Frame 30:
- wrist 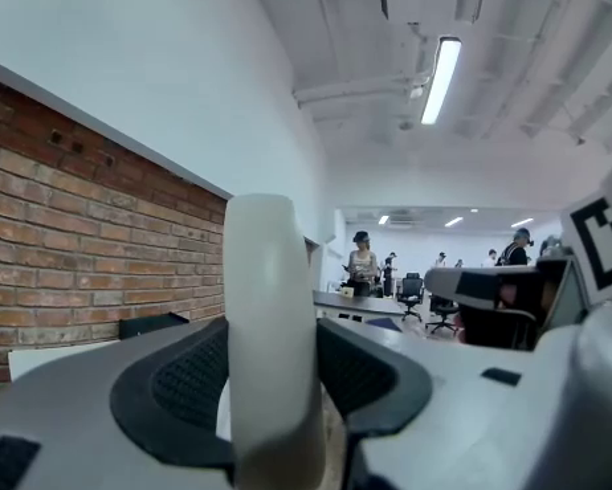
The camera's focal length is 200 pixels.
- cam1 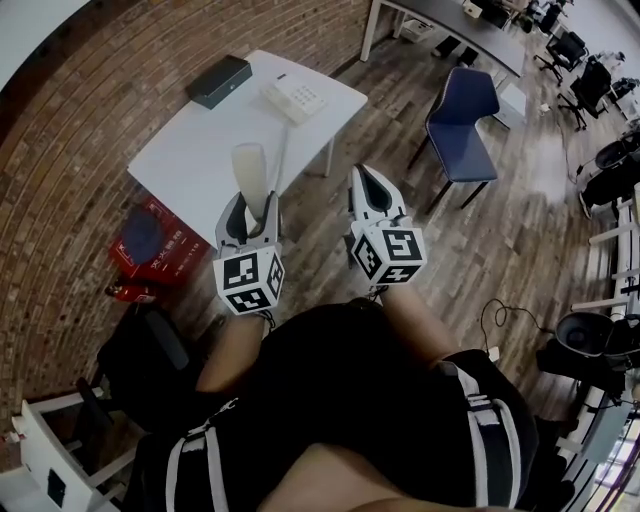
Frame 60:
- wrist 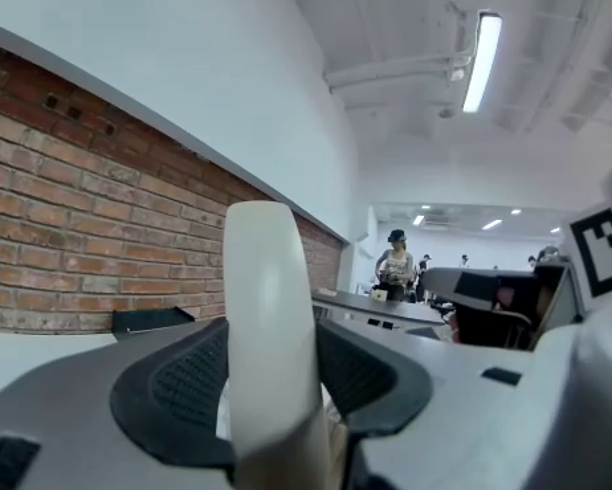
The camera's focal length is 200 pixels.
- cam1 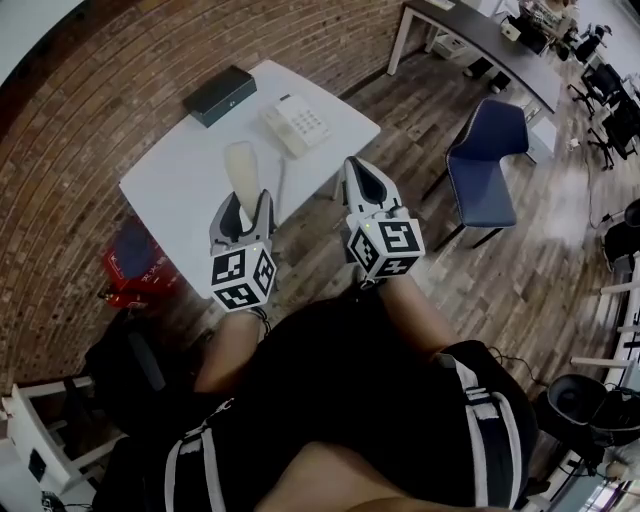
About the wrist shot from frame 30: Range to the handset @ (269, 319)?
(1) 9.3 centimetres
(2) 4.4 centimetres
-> 1
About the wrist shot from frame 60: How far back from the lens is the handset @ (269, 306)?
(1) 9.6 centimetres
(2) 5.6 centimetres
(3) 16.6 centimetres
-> 1
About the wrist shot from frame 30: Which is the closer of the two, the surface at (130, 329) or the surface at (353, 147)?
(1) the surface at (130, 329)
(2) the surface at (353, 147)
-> 1
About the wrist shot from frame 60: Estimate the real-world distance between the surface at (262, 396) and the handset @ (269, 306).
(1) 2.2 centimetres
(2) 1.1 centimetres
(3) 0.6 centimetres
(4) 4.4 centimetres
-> 4
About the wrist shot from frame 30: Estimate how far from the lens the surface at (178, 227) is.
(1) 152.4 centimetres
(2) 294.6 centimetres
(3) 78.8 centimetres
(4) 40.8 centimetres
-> 3
